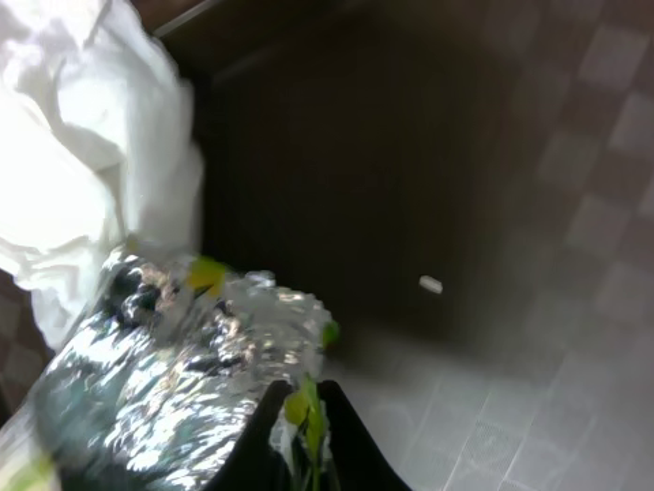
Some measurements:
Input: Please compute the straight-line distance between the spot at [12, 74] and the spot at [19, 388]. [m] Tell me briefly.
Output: Approximately 0.100 m.
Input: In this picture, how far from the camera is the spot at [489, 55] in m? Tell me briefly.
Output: Close to 0.111 m.
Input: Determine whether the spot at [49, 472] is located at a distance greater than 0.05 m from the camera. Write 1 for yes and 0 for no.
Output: 1
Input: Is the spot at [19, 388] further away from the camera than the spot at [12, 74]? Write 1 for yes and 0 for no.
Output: 1
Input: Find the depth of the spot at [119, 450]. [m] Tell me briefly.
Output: Roughly 0.093 m from the viewpoint.
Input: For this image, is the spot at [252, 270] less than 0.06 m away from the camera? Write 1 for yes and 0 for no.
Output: 0
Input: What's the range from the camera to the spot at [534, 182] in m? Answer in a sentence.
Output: The spot at [534, 182] sits about 0.112 m away.
